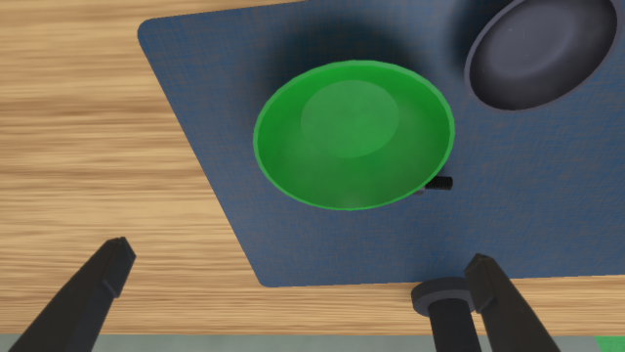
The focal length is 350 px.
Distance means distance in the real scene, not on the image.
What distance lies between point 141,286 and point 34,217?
16.8cm

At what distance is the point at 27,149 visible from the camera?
29.4cm

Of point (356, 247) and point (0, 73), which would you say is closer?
point (0, 73)

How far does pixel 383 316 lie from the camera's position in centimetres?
54.8

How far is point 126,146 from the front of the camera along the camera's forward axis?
289 millimetres

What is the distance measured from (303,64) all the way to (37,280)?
49.2cm

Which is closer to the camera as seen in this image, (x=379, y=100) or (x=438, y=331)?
(x=379, y=100)

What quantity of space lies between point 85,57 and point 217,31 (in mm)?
93

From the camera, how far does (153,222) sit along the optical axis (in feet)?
1.213

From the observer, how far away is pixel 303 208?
1.138 ft

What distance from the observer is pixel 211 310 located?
0.542 metres

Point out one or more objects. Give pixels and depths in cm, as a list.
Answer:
- bowl (354, 135): 27.0 cm

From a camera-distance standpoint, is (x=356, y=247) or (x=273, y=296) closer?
(x=356, y=247)

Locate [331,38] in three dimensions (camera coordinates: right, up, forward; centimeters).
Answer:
(1.2, 8.6, 21.8)

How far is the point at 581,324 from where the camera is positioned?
558mm

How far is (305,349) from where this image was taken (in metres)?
0.688

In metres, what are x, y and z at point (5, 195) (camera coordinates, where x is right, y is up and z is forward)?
(-0.299, -0.019, 0.340)

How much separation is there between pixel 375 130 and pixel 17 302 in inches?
24.03
